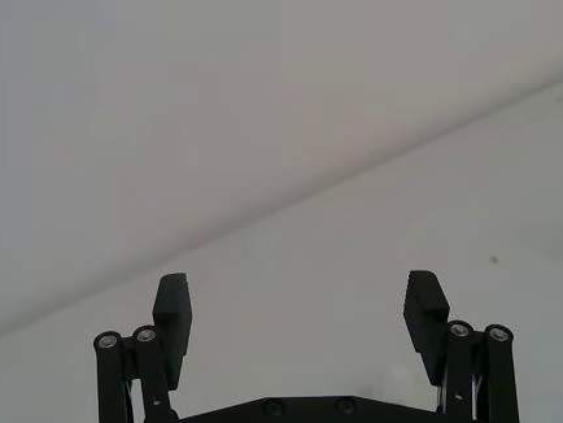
<question>If I'm looking through this camera, how far away is the spot at pixel x=410, y=374?</question>
<answer>29.2 cm</answer>
<question>Is the spot at pixel x=372, y=51 farther from the camera than the spot at pixel x=483, y=109?</question>
<answer>No</answer>
<question>Tell me the distance from the camera to the spot at pixel x=222, y=366.</question>
<answer>33.9 cm</answer>
<question>Distance to the spot at pixel x=376, y=196 exceeds distance to the spot at pixel x=5, y=29 by how much?</question>
<answer>13.8 cm</answer>
<question>Give the depth of the spot at pixel x=532, y=313 relative to the camera.</question>
<answer>31.0 cm</answer>
<question>how far is it the spot at pixel x=483, y=109 to the spot at pixel x=5, y=29</question>
<answer>46.0 cm</answer>
<question>If I drew a straight line from the spot at pixel x=222, y=366 to the spot at pixel x=410, y=374, how long would it be?</question>
<answer>12.4 cm</answer>
